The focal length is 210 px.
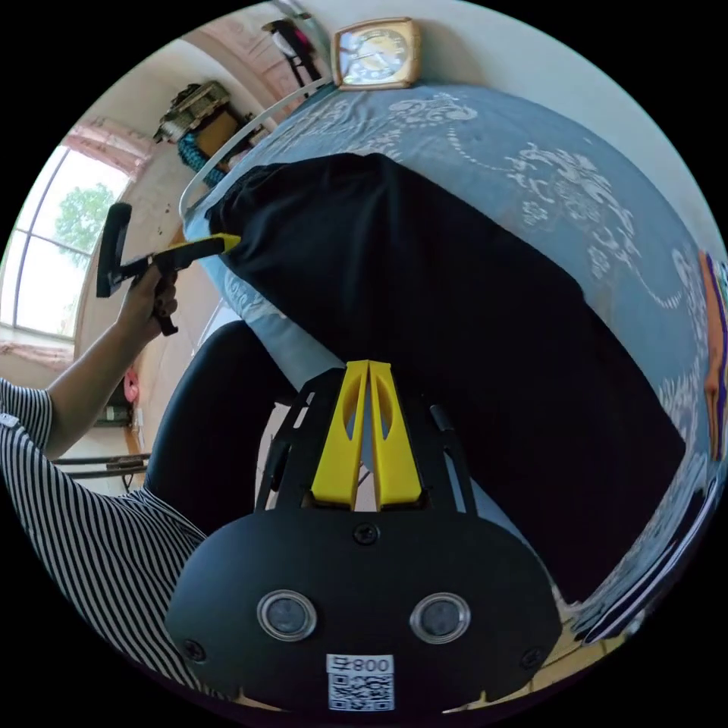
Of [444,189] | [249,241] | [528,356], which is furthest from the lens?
[249,241]

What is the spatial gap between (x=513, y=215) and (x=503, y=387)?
0.292 metres

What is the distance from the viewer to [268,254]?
377mm

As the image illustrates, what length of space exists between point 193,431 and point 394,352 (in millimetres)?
356

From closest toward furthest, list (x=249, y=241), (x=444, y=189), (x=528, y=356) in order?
(x=528, y=356) → (x=444, y=189) → (x=249, y=241)

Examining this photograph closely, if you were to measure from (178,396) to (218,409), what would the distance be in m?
0.091

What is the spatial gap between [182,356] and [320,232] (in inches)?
85.96

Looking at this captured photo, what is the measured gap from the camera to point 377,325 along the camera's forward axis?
0.949 feet

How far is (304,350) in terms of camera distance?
1.108ft

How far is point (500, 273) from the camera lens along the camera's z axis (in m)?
0.236

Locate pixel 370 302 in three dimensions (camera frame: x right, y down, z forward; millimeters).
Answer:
(4, -97, 293)

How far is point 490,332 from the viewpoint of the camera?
0.241m

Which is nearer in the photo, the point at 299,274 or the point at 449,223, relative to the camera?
the point at 449,223

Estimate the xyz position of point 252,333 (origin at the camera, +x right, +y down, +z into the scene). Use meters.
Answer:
(-0.232, -0.075, 0.389)

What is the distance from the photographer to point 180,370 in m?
1.620

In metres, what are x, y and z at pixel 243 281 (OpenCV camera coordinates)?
(-0.279, -0.200, 0.410)

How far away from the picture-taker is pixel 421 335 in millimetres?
270

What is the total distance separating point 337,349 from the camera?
1.013 feet

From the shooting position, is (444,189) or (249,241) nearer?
(444,189)

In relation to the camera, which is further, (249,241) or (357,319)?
(249,241)

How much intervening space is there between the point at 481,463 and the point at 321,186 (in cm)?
57.0

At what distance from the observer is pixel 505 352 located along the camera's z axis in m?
0.233

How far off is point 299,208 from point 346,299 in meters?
0.270
